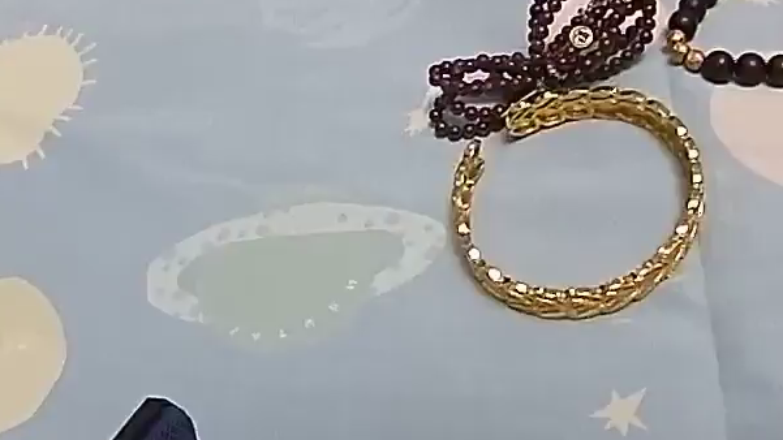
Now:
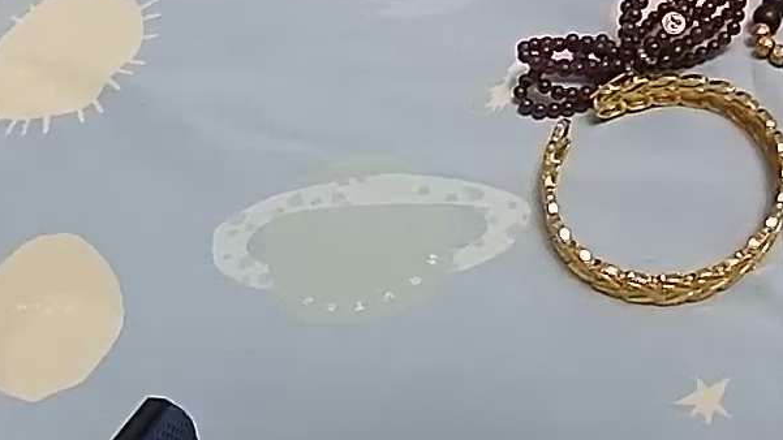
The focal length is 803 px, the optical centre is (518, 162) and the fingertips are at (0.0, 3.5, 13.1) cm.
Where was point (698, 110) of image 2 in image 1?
[612, 121]
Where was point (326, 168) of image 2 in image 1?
[253, 201]
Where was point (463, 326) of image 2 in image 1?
[381, 348]
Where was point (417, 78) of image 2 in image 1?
[342, 106]
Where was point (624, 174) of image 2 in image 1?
[538, 190]
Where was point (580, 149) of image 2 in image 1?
[494, 168]
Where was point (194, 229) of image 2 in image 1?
[131, 266]
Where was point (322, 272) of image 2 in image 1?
[248, 303]
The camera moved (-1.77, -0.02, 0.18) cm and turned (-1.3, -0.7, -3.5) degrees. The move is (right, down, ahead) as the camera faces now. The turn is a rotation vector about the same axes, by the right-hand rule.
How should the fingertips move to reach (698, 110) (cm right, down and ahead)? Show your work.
Match in image 1: (612, 121)
Lens distortion: small
Corrected for the turn = (612, 121) rotated by (1.3, 0.7, 3.5) degrees = (625, 109)
Shift in x = 625 - 698 = -73 px
Pixels from centre = 625 - 518 = 107 px
Depth = (focal length × move right - pixels from centre × move ahead) / shift = (803 × (-1.77) - 107 × 0.18) / (-73) = (-1421.31 - 19.26) / (-73) = -1440.57 / (-73) = 19.7 cm
Right of the camera = (x - centre x) × depth / focal length = (698 - 518) × 19.7 / 803 = 4.4 cm
Down from the camera = (y - centre y) × depth / focal length = (110 - 162) × 19.7 / 803 = -1.3 cm
From the fingertips = (right, down, depth) - fingertips = (4.4, -1.3, 19.7) - (0.0, 3.5, 13.1) = (4.4, -4.8, 6.6) cm
Would closing now pinch that exact spot? no
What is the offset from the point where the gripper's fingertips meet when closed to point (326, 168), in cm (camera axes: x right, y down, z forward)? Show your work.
Match in image 1: (253, 201)
Lens distortion: too large to triangulate
Estimated depth ≈ 19.4 cm
Right of the camera = (x - centre x) × depth / focal length = (326 - 518) × 19.4 / 803 = -4.6 cm
Down from the camera = (y - centre y) × depth / focal length = (168 - 162) × 19.4 / 803 = 0.1 cm
From the fingertips = (right, down, depth) - fingertips = (-4.6, 0.1, 19.4) - (0.0, 3.5, 13.1) = (-4.6, -3.4, 6.3) cm
Would closing now pinch that exact spot? no
